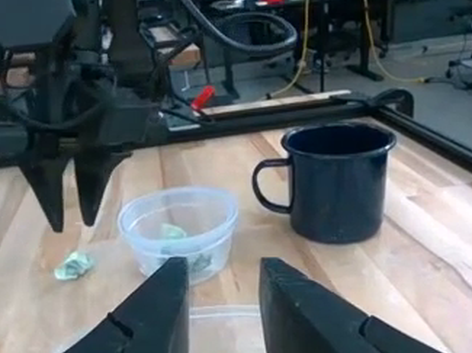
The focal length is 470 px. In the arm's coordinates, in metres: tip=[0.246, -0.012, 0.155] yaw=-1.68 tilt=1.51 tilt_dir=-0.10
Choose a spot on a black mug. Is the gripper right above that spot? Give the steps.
Black mug: pixel (334, 161)
Where the gripper would land: below the picture
Error right in the picture: about 0.099 m
Error up in the picture: about 0.289 m
Picture right, in the arm's axes = (cos(yaw), sin(yaw)) = (cos(-1.68), sin(-1.68)) = (-0.109, -0.994)
Picture up, in the arm's axes = (-sin(yaw), cos(yaw)) = (0.994, -0.109)
Move = error right * picture right + error up * picture up = 0.099 * (-0.109, -0.994) + 0.289 * (0.994, -0.109) = (0.276, -0.130) m
New position = tip + move = (0.246, -0.012) + (0.276, -0.130) = (0.522, -0.142) m
Distance to move = sqrt(0.276^2 + (-0.130)^2) = 0.305 m
Lined up (within 0.02 m)? 0.305 >= 0.02, so no
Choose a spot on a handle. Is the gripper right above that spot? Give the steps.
Handle: pixel (267, 163)
Where the gripper would land: below the picture
Error right in the picture: about 0.050 m
Error up in the picture: about 0.344 m
Picture right, in the arm's axes = (cos(yaw), sin(yaw)) = (cos(-1.68), sin(-1.68)) = (-0.109, -0.994)
Picture up, in the arm's axes = (-sin(yaw), cos(yaw)) = (0.994, -0.109)
Move = error right * picture right + error up * picture up = 0.050 * (-0.109, -0.994) + 0.344 * (0.994, -0.109) = (0.336, -0.087) m
New position = tip + move = (0.246, -0.012) + (0.336, -0.087) = (0.582, -0.099) m
Distance to move = sqrt(0.336^2 + (-0.087)^2) = 0.347 m
Lined up (within 0.02 m)? 0.347 >= 0.02, so no
